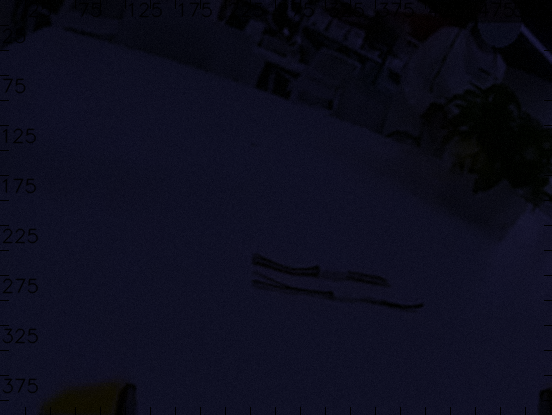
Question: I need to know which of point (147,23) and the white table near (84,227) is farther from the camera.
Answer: point (147,23)

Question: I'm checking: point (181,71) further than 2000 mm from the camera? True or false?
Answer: false

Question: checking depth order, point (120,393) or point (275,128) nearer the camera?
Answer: point (120,393)

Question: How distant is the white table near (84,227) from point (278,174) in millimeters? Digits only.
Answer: 348

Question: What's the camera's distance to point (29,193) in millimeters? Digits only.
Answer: 306

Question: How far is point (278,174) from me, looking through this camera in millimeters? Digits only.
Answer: 605

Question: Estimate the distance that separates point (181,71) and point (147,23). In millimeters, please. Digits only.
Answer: 242

